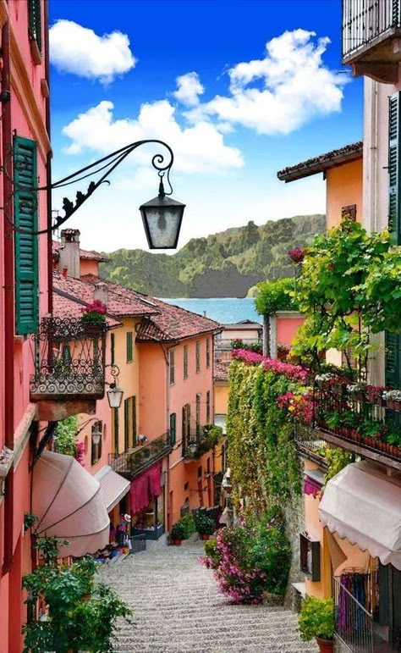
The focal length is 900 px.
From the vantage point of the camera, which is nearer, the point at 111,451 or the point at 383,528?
the point at 383,528

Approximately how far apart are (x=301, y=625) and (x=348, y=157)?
28.1 feet

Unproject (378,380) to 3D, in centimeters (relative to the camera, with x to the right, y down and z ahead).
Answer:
(267, 81, 1354)

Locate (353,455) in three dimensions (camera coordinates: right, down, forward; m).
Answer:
(2.46, 2.07, 14.54)

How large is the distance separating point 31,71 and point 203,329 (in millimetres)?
33689

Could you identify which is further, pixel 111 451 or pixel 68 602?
pixel 111 451

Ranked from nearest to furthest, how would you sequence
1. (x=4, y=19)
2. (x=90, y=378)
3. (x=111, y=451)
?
(x=4, y=19) < (x=90, y=378) < (x=111, y=451)

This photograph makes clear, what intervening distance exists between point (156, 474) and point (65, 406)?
1011 inches

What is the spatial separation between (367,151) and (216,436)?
32264 millimetres

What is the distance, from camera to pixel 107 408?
31.6 meters

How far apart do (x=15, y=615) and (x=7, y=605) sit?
0.94m

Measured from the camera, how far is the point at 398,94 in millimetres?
12148

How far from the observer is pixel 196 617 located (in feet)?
57.0

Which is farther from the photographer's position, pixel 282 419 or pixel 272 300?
pixel 272 300

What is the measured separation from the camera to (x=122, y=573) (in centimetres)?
2425

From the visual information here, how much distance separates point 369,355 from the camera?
13.7m

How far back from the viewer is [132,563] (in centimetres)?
2692

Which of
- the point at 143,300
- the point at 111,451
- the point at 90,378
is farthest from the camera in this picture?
the point at 143,300

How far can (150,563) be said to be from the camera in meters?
27.0

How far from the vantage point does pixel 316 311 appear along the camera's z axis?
12352 mm

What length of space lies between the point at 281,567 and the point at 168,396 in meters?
19.4

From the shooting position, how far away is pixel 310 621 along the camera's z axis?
14273mm

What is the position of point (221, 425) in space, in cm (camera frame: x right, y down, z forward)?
(124, 594, 5416)
